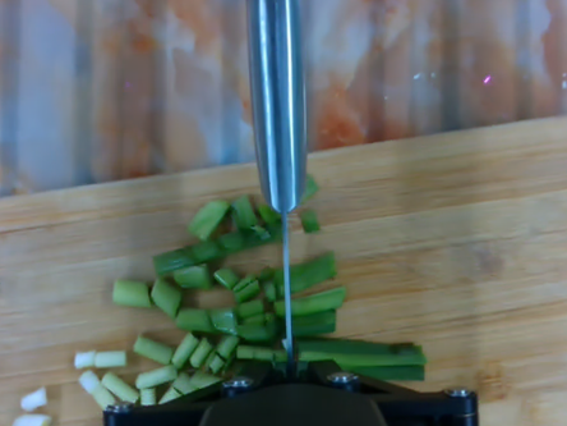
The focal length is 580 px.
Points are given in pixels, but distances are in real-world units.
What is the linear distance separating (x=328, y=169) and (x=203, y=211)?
6.8 cm

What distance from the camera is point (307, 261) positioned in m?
0.298

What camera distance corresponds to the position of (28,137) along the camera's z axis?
0.321 meters

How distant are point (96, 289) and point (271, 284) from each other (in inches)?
3.55

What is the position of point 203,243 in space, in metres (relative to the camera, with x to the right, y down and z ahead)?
(-0.041, 0.016, 0.296)

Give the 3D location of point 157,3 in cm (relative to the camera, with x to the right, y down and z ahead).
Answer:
(-6.9, -11.5, 32.1)

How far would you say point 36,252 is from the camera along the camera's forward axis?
0.301 meters

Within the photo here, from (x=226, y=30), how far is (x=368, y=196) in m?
0.121

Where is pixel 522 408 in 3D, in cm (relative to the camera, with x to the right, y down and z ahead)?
(12.2, 10.0, 29.3)

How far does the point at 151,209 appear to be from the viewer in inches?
11.86

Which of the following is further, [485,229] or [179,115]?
[179,115]

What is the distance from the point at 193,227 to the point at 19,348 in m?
0.109

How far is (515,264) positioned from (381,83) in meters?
0.119

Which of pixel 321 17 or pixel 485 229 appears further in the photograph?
pixel 321 17

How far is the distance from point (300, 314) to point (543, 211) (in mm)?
136

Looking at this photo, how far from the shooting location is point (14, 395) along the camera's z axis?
298 mm

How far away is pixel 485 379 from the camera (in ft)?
0.963

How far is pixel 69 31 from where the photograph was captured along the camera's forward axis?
1.056 feet

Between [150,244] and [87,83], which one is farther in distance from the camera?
[87,83]

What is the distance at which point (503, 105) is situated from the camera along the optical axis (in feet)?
1.033

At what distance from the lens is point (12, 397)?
0.298 metres
